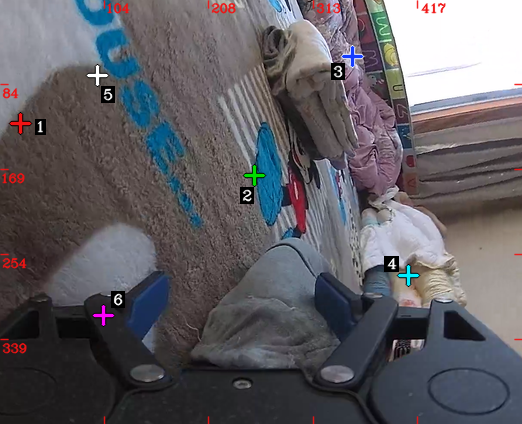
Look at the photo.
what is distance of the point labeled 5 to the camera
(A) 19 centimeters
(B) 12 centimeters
B

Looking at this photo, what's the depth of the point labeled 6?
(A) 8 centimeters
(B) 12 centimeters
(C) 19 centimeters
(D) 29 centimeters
A

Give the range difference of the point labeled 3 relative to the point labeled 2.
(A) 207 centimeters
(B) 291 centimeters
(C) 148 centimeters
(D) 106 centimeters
D

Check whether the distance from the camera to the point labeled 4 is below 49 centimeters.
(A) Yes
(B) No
B

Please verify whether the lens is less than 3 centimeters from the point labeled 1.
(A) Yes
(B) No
B

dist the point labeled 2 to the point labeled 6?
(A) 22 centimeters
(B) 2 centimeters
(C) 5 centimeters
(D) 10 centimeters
A

